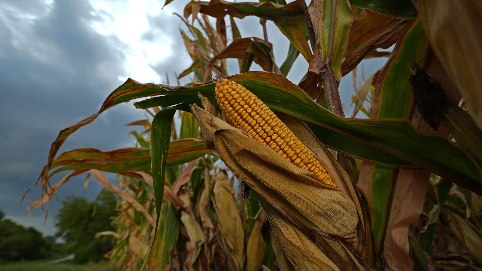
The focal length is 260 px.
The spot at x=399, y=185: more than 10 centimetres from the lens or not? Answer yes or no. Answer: Yes.
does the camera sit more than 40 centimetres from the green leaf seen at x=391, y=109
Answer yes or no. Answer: No.
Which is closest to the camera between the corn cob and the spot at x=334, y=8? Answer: The corn cob.
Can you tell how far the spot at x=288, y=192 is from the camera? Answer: Roughly 24.2 centimetres.
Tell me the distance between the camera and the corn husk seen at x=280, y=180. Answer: Roughly 24.5 centimetres.
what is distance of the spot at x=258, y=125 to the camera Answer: Roughly 26.0 centimetres.
